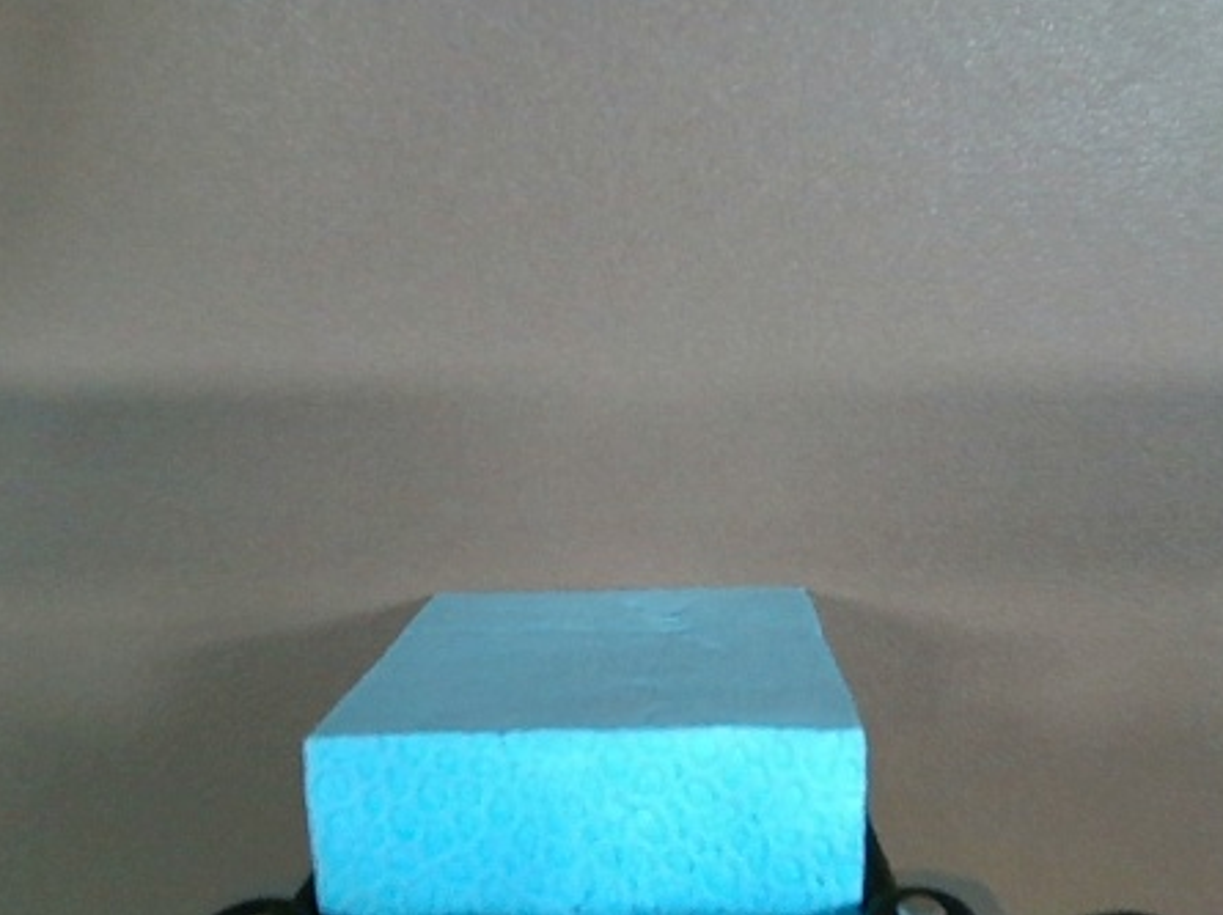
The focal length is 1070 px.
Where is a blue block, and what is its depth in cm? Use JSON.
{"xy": [586, 800], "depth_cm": 10.9}
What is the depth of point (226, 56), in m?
0.157
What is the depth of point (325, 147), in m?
0.160
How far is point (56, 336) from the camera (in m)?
0.165
